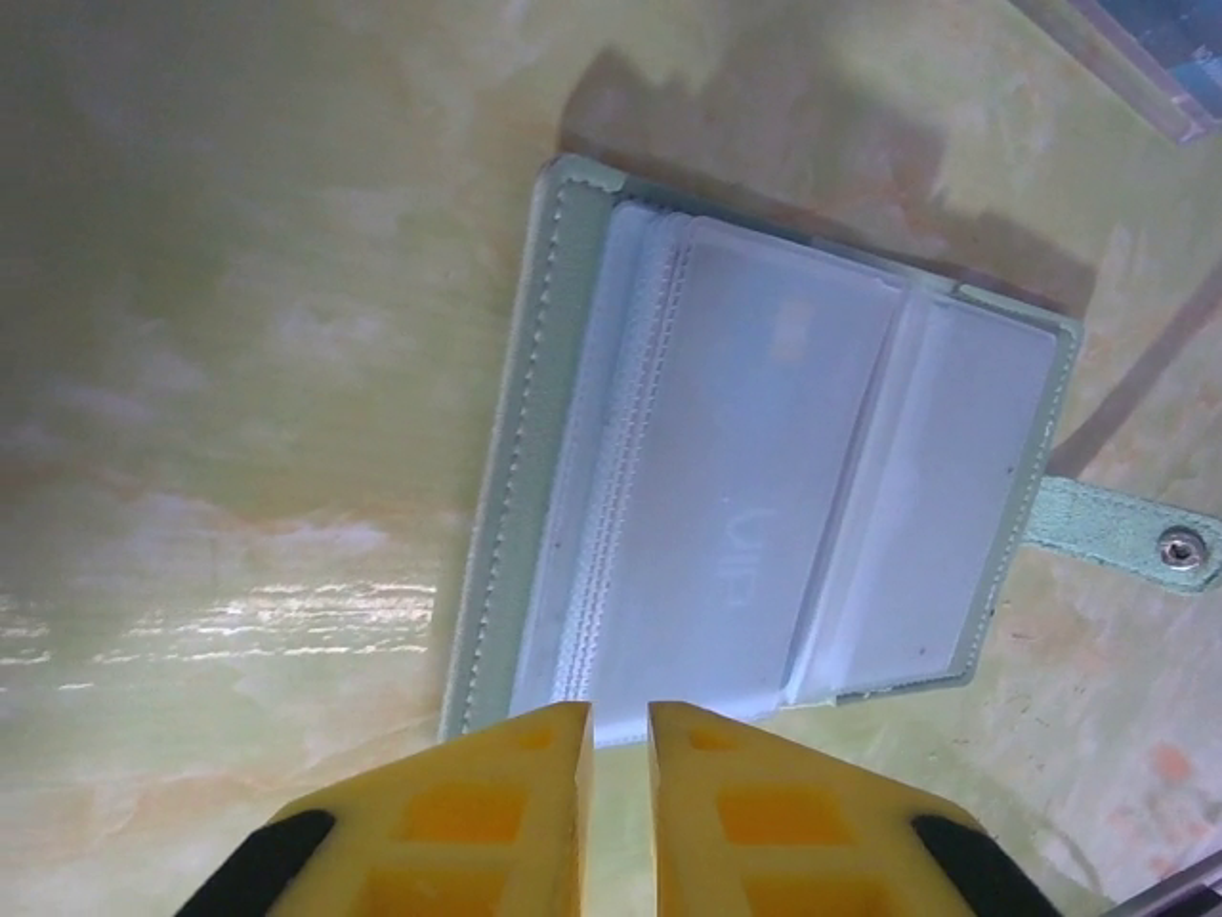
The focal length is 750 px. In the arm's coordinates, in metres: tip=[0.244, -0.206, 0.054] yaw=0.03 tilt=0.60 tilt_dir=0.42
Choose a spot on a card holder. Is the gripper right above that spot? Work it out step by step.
Card holder: pixel (770, 440)
Where the gripper would land: (500, 578)
Error right in the picture ≈ 0.053 m
Error up in the picture ≈ 0.018 m
Picture right, in the arm's axes = (cos(yaw), sin(yaw)) = (cos(0.03), sin(0.03)) = (1.000, 0.030)
Picture up, in the arm's axes = (-sin(yaw), cos(yaw)) = (-0.030, 1.000)
Move = error right * picture right + error up * picture up = 0.053 * (1.000, 0.030) + 0.018 * (-0.030, 1.000) = (0.052, 0.020) m
Target = tip + move = (0.244, -0.206) + (0.052, 0.020) = (0.296, -0.186) m
Length of the move = sqrt(0.052^2 + 0.020^2) = 0.056 m
Lined up (within 0.02 m)? 0.056 >= 0.02, so no
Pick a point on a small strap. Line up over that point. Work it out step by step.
Small strap: pixel (1169, 545)
Where the gripper would land: (500, 578)
Error right in the picture ≈ 0.176 m
Error up in the picture ≈ -0.022 m, after correcting for the viewing angle (in raw pixels, the point is above the landing spot)
Picture right, in the arm's axes = (cos(yaw), sin(yaw)) = (cos(0.03), sin(0.03)) = (1.000, 0.030)
Picture up, in the arm's axes = (-sin(yaw), cos(yaw)) = (-0.030, 1.000)
Move = error right * picture right + error up * picture up = 0.176 * (1.000, 0.030) + (-0.022) * (-0.030, 1.000) = (0.177, -0.017) m
Target = tip + move = (0.244, -0.206) + (0.177, -0.017) = (0.421, -0.223) m
Length of the move = sqrt(0.177^2 + (-0.017)^2) = 0.178 m
Already lined up (within 0.02 m)? 0.178 >= 0.02, so no
